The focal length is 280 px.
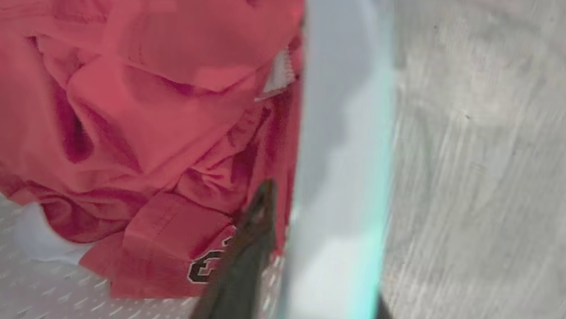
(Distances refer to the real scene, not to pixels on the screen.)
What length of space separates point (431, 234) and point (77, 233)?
273 millimetres

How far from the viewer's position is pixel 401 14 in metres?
0.181

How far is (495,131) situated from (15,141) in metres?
0.335

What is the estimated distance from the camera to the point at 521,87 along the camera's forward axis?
0.181m

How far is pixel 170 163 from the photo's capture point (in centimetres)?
18.7

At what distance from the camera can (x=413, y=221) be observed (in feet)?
0.724

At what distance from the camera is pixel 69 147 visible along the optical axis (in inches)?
7.11

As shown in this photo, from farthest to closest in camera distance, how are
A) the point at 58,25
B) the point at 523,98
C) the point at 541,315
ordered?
the point at 541,315
the point at 523,98
the point at 58,25

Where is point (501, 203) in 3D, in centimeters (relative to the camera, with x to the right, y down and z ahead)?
(16.5, 3.3, 20.4)

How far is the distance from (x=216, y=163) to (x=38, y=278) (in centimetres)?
15.6

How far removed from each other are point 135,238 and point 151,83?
0.344 ft

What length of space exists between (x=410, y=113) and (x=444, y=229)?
0.097 meters

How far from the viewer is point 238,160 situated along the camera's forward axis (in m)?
0.194

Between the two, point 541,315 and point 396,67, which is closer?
point 396,67

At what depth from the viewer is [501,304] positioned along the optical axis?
0.737 feet

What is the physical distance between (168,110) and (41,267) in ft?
0.533

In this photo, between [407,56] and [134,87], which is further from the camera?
[407,56]

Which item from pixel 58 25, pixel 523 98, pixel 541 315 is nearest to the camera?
pixel 58 25

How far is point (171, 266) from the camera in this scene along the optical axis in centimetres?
19.8

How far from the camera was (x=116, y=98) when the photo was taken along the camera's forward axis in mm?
163

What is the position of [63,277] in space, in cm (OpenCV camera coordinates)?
(-16.2, 8.7, 20.6)

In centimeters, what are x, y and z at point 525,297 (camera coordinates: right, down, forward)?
(19.7, 11.3, 22.0)

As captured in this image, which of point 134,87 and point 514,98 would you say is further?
point 514,98
